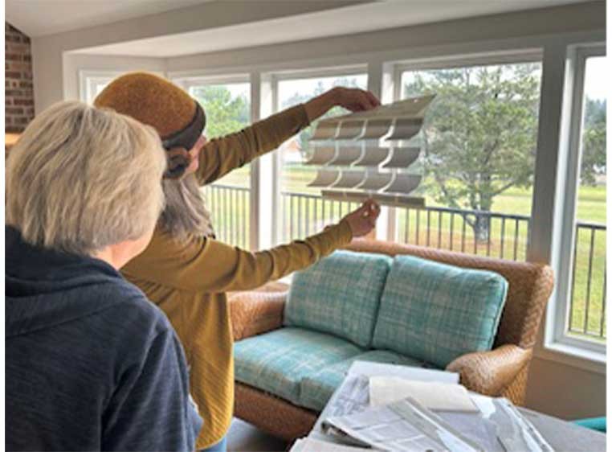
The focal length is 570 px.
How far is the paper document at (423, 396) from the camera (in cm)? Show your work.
Edges: (368, 390), (471, 396)
Real size ≈ 26.7 cm
Size in the image = √((471 − 368)² + (396 − 390)²) = 103 px
Depth = focal length × real size / size in the image = 570 × 26.7 / 103 = 147.8 cm
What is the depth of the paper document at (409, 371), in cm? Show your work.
Edges: (349, 368), (459, 375)
Real size ≈ 32.4 cm
Size in the image = √((459 − 349)² + (375 − 368)²) = 110 px
Depth = focal length × real size / size in the image = 570 × 32.4 / 110 = 167.9 cm
